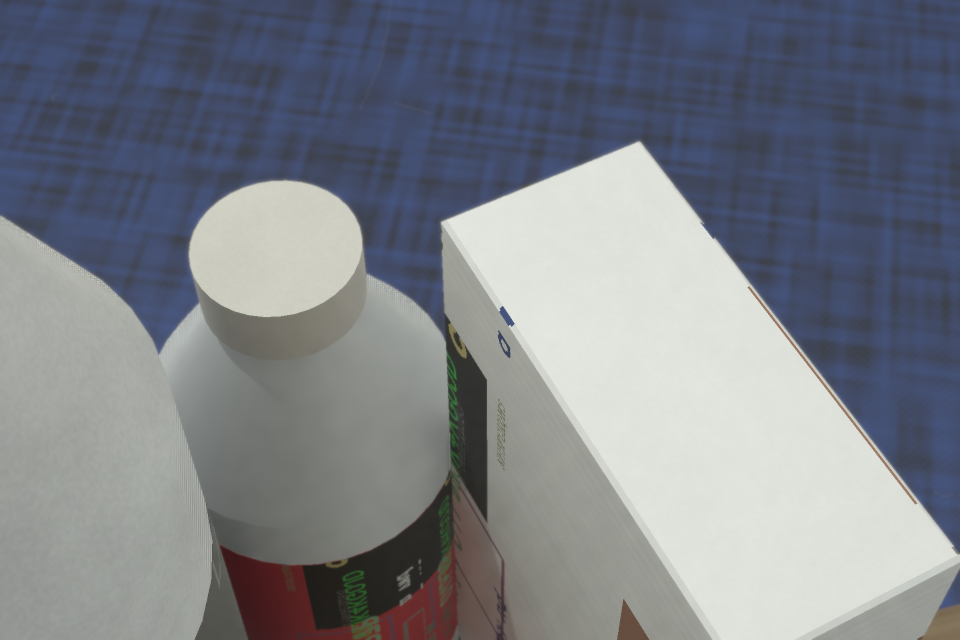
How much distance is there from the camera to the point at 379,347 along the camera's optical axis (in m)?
0.290

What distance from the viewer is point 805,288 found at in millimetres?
455

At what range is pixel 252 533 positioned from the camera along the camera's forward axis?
29.7cm

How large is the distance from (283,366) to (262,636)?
0.084 meters

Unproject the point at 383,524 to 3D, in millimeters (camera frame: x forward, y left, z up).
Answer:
(302, 19, -39)

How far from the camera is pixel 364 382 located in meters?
0.287

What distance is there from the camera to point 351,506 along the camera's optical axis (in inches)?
11.55

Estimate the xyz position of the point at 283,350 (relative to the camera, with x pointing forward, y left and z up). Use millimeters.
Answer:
(273, 34, -5)

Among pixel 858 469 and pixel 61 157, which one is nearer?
pixel 858 469

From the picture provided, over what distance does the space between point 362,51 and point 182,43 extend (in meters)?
0.059

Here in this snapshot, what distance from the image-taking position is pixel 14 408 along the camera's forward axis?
0.182 metres

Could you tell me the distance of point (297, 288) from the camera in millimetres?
268

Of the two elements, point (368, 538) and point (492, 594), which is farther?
point (492, 594)

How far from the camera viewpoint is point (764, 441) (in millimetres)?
229

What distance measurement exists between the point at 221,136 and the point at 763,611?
1.039 feet

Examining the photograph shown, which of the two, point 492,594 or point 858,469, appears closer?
point 858,469

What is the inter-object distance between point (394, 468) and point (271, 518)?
25 millimetres
